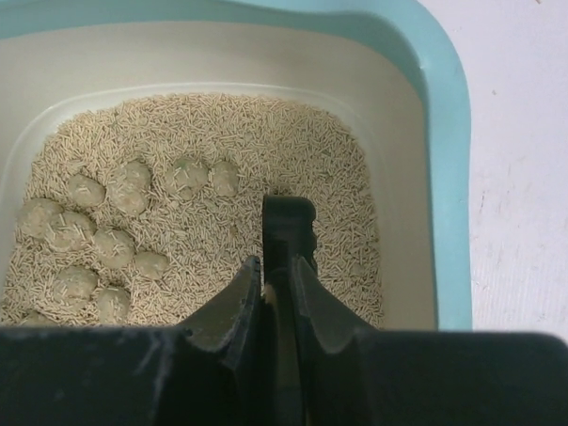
Between the point at 47,255 and the point at 3,26, the nearer to the camera turns out to be the point at 3,26.
Between the point at 320,410 and the point at 545,23, the nearer to the camera turns out to be the point at 320,410.
Between the point at 247,422 and the point at 494,205, the nearer to the camera turns out to be the point at 247,422.
The camera depth at the point at 261,20 is 19.4 centimeters.
The distance separating the point at 261,20 and the point at 545,23 is roughly 25.8 centimeters.
